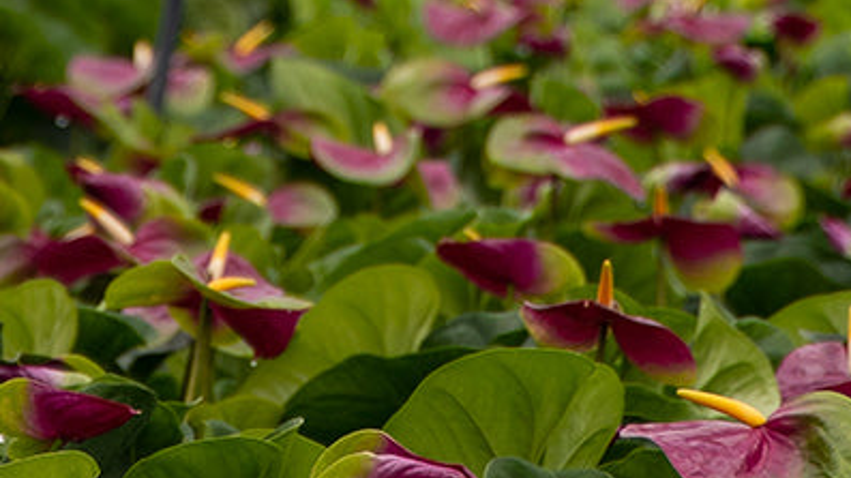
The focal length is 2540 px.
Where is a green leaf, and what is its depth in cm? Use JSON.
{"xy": [513, 410], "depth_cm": 161.1}
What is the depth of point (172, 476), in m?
1.526
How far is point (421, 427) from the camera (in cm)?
160.4
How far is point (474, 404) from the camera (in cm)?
160.4
